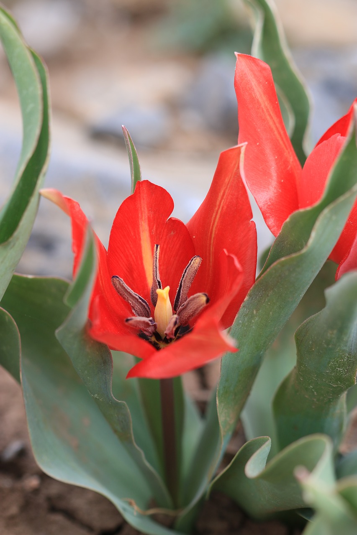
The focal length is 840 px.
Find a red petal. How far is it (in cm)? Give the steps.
Pixel: (265, 143)
Edges: (247, 55), (279, 230)
Size in the image = √((279 - 247)² + (230 - 55)²) = 178 px
True size ≈ 7.1 cm
Depth = focal length · true size / size in the image = 840 · 7.1 / 178 = 33.5 cm
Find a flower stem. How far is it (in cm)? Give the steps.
Pixel: (169, 436)
Edges: (165, 378), (175, 506)
Size in the image = √((175 - 165)² + (506 - 378)²) = 128 px
True size ≈ 6.0 cm
Depth = focal length · true size / size in the image = 840 · 6.0 / 128 = 39.4 cm
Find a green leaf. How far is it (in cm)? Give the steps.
Pixel: (101, 370)
Edges: (88, 228), (161, 506)
Size in the image = √((161 - 88)² + (506 - 228)²) = 287 px
True size ≈ 10.8 cm
Depth = focal length · true size / size in the image = 840 · 10.8 / 287 = 31.6 cm
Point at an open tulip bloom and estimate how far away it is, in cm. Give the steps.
Pixel: (170, 273)
Edges: (129, 376), (231, 148)
Size in the image = √((231 - 129)² + (376 - 148)²) = 250 px
True size ≈ 9.9 cm
Depth = focal length · true size / size in the image = 840 · 9.9 / 250 = 33.3 cm
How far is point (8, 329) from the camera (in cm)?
34.5
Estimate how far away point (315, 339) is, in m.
0.322
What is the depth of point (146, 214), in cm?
33.5
